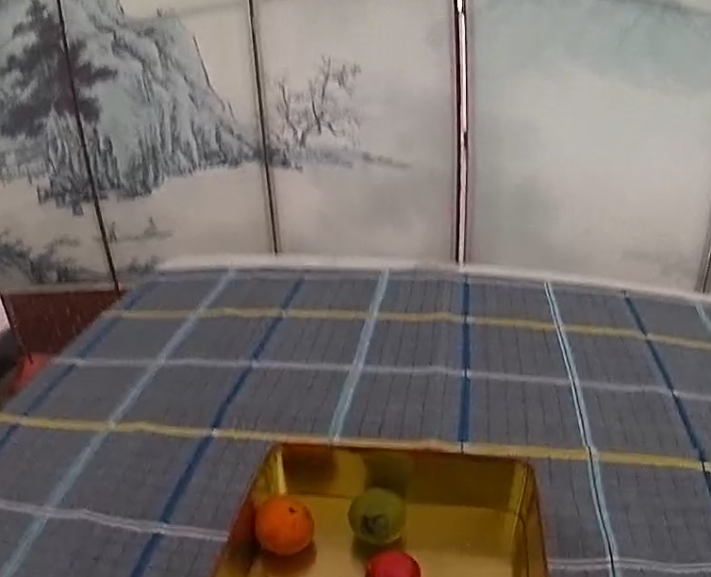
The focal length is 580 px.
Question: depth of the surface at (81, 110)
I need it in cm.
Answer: 131.9

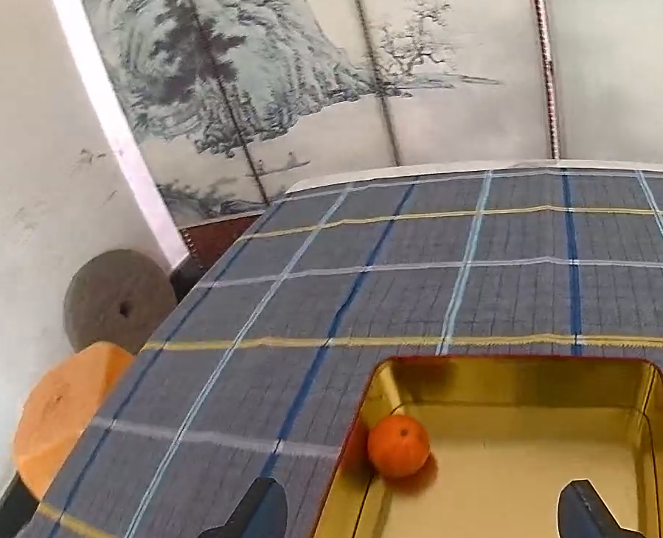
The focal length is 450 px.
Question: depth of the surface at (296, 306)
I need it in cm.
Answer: 44.6

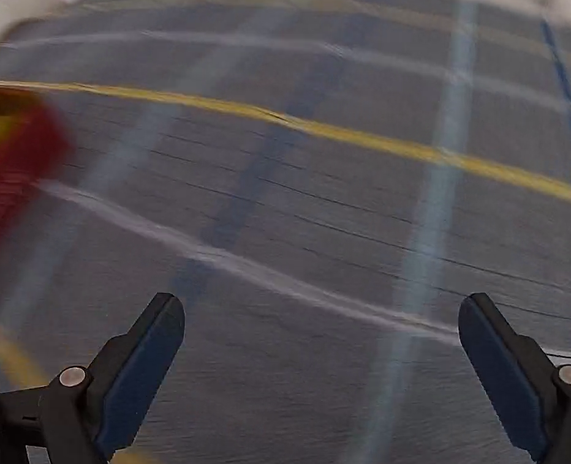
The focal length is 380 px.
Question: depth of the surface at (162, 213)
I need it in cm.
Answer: 20.5

